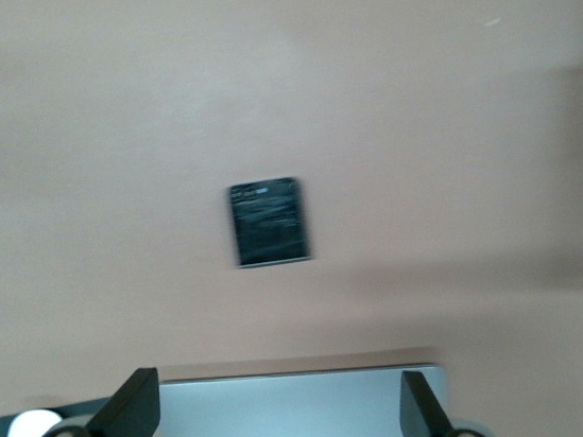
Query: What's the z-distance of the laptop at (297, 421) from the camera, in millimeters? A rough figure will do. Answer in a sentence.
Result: The photo places the laptop at (297, 421) at a depth of 428 mm.
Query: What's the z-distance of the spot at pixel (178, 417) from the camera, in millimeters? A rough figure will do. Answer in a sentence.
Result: The photo places the spot at pixel (178, 417) at a depth of 440 mm.
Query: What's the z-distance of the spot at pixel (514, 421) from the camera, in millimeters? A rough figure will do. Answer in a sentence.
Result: The photo places the spot at pixel (514, 421) at a depth of 417 mm.
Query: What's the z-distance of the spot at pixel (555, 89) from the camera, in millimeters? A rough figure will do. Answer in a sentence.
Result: The photo places the spot at pixel (555, 89) at a depth of 385 mm.
